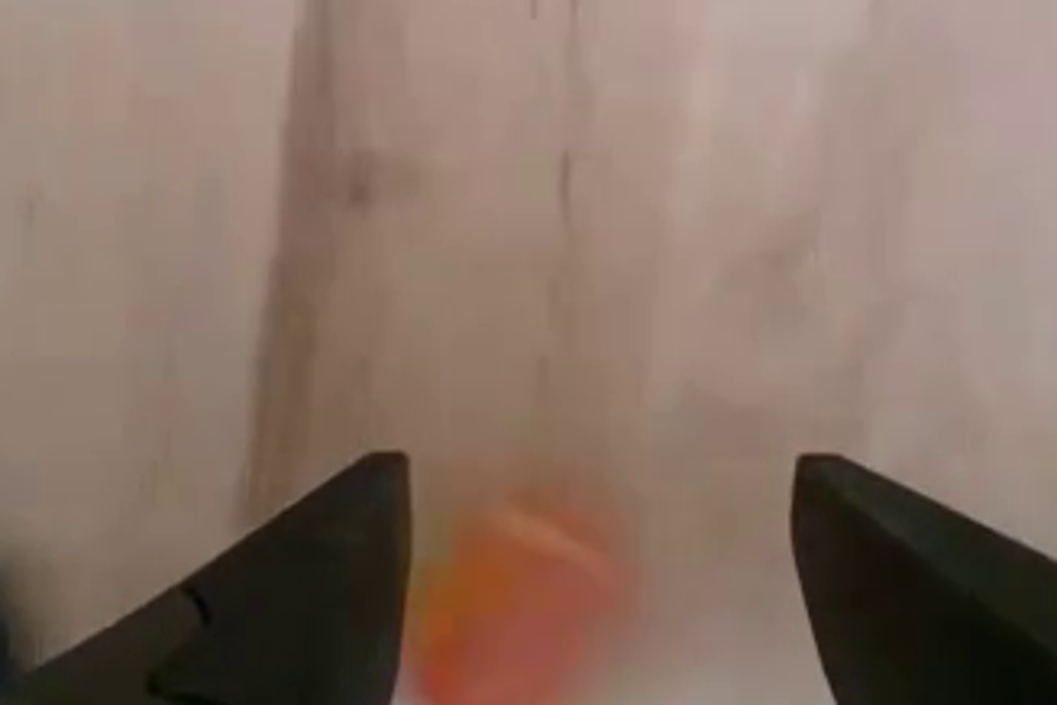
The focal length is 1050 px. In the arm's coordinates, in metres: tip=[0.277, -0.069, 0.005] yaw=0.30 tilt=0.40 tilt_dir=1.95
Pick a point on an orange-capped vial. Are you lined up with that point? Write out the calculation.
Orange-capped vial: at (502, 625)
Where the gripper would land: (601, 491)
Error right in the image: about -0.012 m
Error up in the image: about -0.016 m
Image right, in the arm's axes = (cos(yaw), sin(yaw)) = (cos(0.30), sin(0.30)) = (0.955, 0.296)
Image up, in the arm's axes = (-sin(yaw), cos(yaw)) = (-0.296, 0.955)
Move = error right * image right + error up * image up = -0.012 * (0.955, 0.296) + (-0.016) * (-0.296, 0.955) = (-0.007, -0.019) m
Goal = tip + move = (0.277, -0.069) + (-0.007, -0.019) = (0.270, -0.088) m
Distance to move = sqrt((-0.007)^2 + (-0.019)^2) = 0.02025 m
Lined up (within 0.02 m)? 0.02025 >= 0.02, so no
